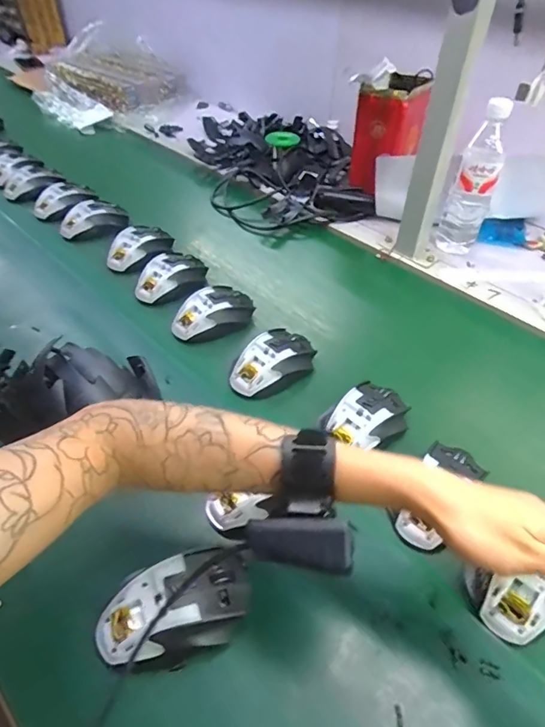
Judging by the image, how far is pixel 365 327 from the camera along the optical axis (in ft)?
2.98

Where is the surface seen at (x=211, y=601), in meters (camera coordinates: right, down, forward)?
(-0.047, 0.183, 0.361)

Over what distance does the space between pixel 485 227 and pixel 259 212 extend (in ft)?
1.32

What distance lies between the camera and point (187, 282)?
0.68 meters

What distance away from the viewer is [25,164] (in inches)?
35.35

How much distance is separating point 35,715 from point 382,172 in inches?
31.90

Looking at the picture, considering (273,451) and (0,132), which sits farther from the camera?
(0,132)

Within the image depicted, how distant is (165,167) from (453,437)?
934 mm

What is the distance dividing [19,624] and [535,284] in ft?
2.55

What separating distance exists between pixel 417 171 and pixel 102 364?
0.51 m

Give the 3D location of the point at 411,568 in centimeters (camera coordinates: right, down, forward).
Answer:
(13.6, 20.1, 46.0)

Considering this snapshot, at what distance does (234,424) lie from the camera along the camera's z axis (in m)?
0.32

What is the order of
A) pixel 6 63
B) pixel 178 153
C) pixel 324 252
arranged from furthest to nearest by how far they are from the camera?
pixel 6 63 → pixel 178 153 → pixel 324 252

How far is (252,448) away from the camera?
31.5 centimetres

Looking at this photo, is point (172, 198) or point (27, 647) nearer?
point (27, 647)

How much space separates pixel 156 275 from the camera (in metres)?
0.67

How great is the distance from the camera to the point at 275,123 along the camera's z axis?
1082 millimetres

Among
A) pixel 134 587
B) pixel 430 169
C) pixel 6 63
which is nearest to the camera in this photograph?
pixel 134 587

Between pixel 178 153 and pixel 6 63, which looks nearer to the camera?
pixel 178 153

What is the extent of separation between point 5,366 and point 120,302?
218 millimetres

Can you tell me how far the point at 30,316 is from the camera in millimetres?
640

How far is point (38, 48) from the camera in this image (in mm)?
1383

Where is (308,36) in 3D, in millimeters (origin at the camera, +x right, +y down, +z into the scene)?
(117, -1056, 1512)
